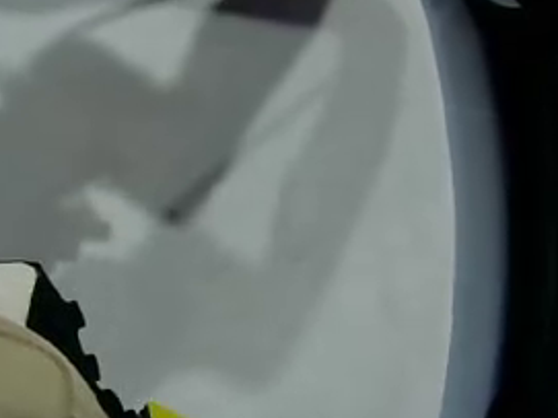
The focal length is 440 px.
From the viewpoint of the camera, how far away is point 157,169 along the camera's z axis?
384 millimetres

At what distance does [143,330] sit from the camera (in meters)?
0.37

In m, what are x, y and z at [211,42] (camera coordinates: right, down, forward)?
(-0.060, -0.170, 0.419)

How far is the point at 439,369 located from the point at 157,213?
1.624ft

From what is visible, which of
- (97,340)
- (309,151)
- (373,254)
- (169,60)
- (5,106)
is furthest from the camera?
(373,254)

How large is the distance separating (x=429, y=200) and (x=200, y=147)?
1.124 ft

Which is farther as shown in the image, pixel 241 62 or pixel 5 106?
pixel 241 62

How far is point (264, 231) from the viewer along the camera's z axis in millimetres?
443

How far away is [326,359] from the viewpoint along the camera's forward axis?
1.596 ft

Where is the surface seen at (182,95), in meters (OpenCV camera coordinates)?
(-0.088, -0.109, 0.400)

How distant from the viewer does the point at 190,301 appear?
39.8 cm

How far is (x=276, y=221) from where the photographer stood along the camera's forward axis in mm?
451

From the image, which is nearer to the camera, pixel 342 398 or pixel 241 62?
pixel 241 62

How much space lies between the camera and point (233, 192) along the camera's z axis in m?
0.42

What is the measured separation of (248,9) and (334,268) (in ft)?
0.98

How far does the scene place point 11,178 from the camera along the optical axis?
313 mm

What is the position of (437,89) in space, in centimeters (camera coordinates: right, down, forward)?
(25.0, -17.7, 61.6)

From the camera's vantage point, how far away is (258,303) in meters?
0.44

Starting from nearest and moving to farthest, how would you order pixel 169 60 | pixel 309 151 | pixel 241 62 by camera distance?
pixel 169 60 → pixel 241 62 → pixel 309 151

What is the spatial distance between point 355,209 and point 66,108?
33.2 cm

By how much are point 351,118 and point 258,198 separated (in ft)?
0.54

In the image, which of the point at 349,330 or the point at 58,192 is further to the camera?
the point at 349,330

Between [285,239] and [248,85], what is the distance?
0.16m
